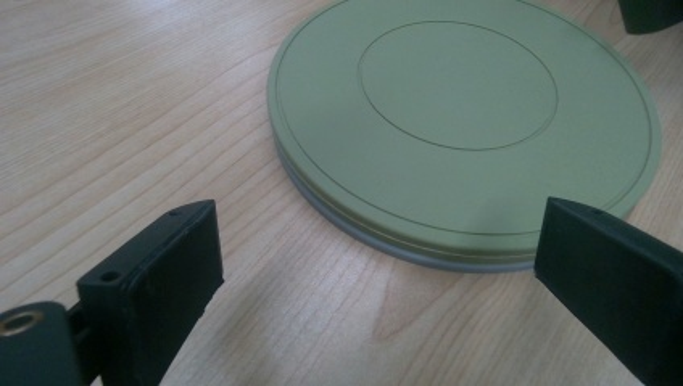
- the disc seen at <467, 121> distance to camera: 13.5 cm.
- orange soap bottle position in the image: Not in view.
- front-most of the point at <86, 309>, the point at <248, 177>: The point at <86, 309>.
